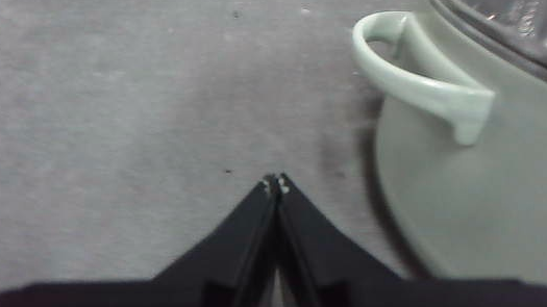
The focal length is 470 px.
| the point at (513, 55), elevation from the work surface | 0.135m |
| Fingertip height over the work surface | 0.116m |
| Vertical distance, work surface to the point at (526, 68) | 0.133m |
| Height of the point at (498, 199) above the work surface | 0.081m |
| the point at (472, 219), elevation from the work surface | 0.064m |
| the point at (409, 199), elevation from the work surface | 0.043m |
